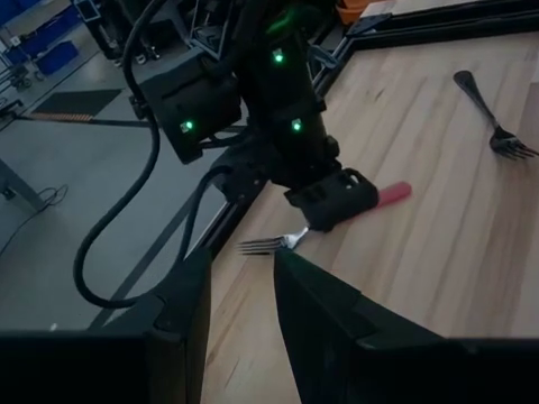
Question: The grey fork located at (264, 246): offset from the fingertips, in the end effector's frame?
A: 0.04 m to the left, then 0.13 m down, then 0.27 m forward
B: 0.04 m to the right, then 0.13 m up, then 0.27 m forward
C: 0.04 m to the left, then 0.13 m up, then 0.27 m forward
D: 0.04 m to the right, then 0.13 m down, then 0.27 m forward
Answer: D

